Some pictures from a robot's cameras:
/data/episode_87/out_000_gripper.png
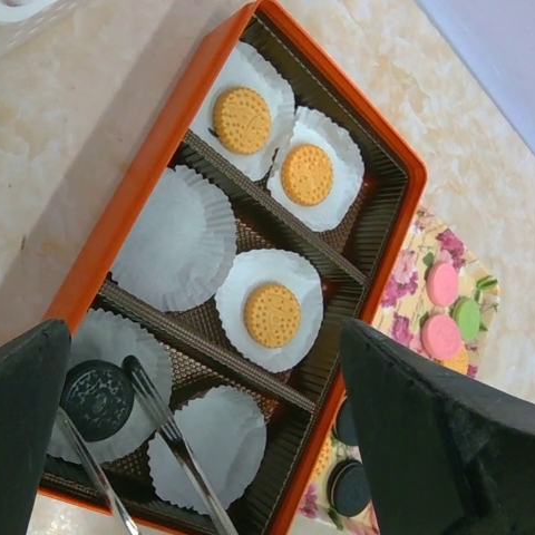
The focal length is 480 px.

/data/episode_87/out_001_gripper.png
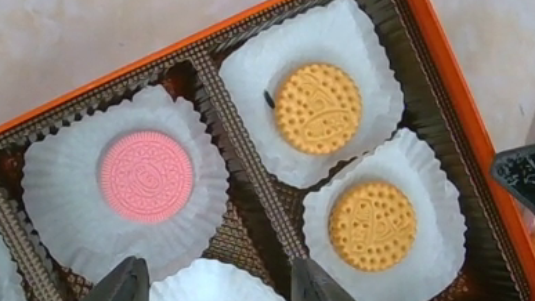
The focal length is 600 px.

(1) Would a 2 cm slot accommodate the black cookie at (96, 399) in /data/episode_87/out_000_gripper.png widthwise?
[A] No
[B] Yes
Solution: A
